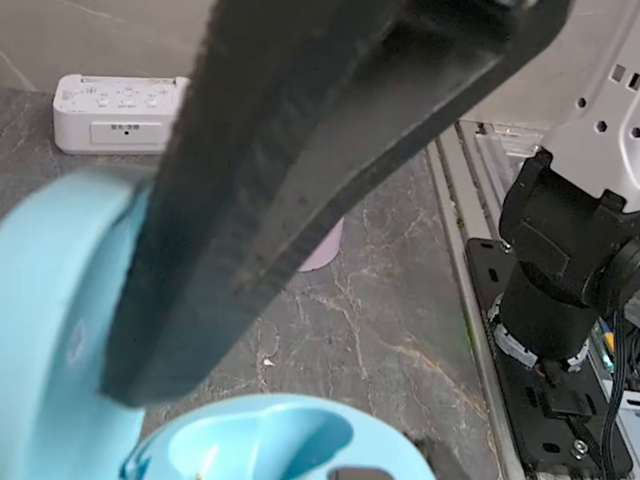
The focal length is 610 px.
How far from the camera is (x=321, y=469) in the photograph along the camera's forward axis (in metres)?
0.072

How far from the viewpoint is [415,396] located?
0.444 metres

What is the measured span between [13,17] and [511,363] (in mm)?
627

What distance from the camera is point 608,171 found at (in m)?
0.360

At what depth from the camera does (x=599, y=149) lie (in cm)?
35.8

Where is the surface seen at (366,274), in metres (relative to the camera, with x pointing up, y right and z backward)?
(-0.023, 0.038, -0.525)

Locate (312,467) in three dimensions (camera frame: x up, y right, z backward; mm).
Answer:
(-24, -1, -75)

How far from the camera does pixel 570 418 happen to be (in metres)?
0.438

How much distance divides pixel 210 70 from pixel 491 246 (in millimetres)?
525

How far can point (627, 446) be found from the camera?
44.3 cm

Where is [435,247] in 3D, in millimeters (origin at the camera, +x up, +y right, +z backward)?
(-2, 103, -566)

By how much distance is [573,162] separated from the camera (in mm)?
372

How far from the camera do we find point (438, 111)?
0.279 ft

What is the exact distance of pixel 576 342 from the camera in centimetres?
45.3
